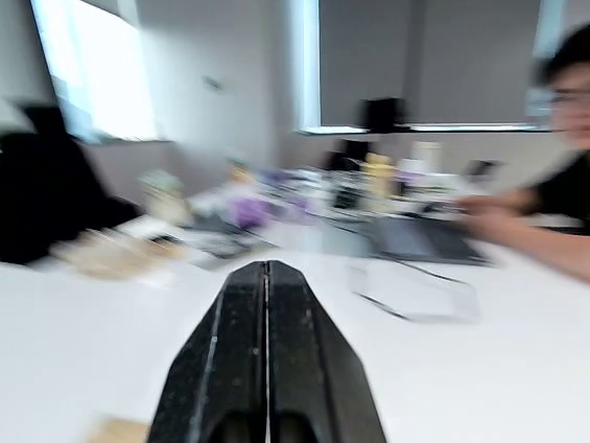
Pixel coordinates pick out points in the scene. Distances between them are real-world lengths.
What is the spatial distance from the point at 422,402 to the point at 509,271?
44.4cm

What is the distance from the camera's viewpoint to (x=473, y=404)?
33.7cm

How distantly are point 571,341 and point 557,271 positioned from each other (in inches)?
10.44

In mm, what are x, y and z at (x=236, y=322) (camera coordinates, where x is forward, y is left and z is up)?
(65, 12, -21)

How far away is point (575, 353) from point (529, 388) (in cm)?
11.5

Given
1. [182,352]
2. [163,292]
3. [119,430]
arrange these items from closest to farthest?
[182,352], [119,430], [163,292]

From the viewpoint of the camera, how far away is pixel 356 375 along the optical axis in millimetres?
59

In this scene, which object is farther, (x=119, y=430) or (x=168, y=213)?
(x=168, y=213)

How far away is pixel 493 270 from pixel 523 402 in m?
0.373

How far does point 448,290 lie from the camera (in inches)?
22.87

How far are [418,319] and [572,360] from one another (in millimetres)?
183

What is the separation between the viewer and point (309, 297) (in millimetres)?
72

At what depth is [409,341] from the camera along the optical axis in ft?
1.444

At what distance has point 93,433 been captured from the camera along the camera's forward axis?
0.286 m

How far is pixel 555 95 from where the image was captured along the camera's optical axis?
715 mm

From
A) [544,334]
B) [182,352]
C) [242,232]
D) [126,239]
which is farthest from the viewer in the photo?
[242,232]

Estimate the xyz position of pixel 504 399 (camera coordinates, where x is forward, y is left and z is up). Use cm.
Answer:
(34.5, -23.0, -19.5)

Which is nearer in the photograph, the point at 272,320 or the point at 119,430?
the point at 272,320

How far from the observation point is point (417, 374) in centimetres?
37.9

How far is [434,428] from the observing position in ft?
1.010

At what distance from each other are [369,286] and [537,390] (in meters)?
0.279

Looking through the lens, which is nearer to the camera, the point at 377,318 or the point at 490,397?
the point at 490,397

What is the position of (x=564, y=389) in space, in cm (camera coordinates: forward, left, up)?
(36.0, -30.5, -19.0)
